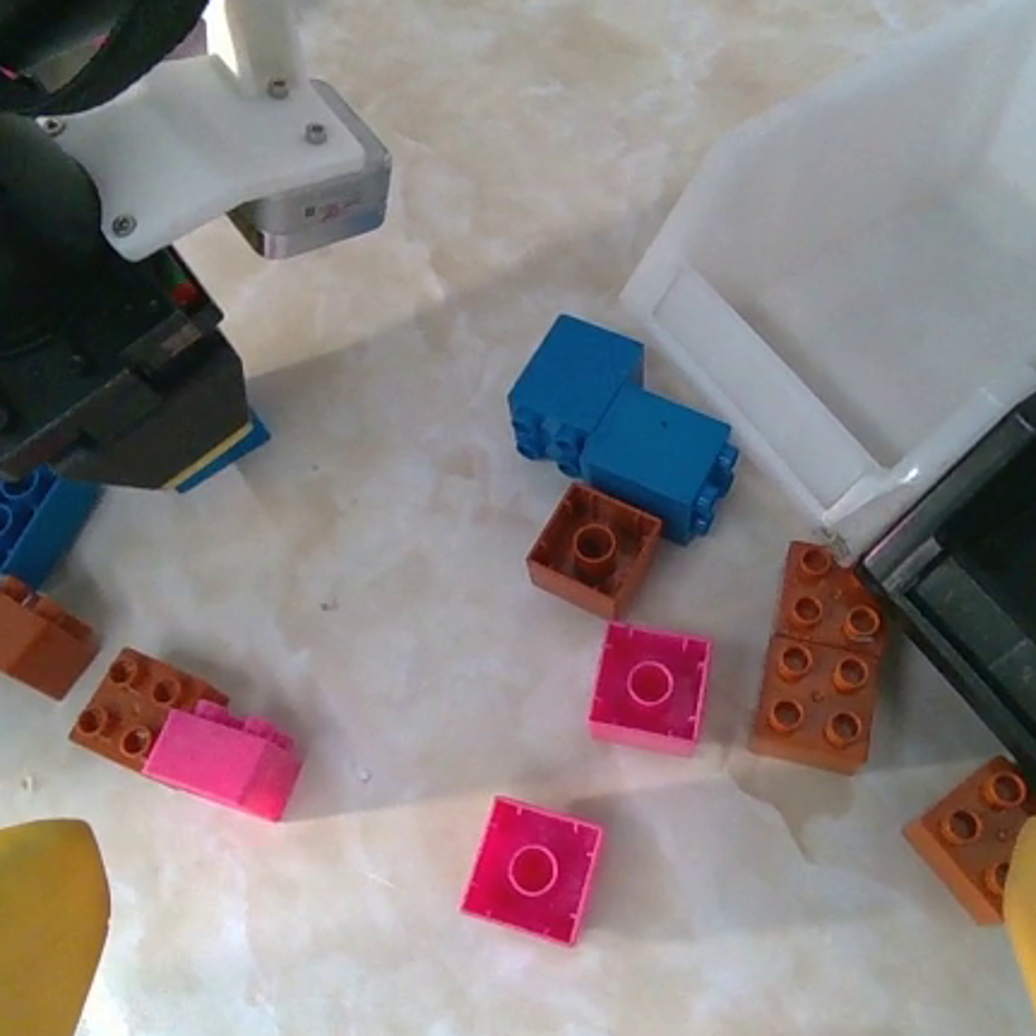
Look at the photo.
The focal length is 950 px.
<question>Any idea how wide the pink lego located at [534, 871] is?</question>
<answer>1.2 inches</answer>
<question>Let me check the distance from the white container located at [929, 234] to the pink lego located at [534, 871].</question>
<answer>10.8 inches</answer>
<question>What depth does the camera see the pink lego located at [534, 871] at?</question>
<answer>10.0 inches</answer>
<question>From where this photo was taken, how far away is the orange-brown lego located at [10, 626]?</question>
<answer>11.2 inches</answer>
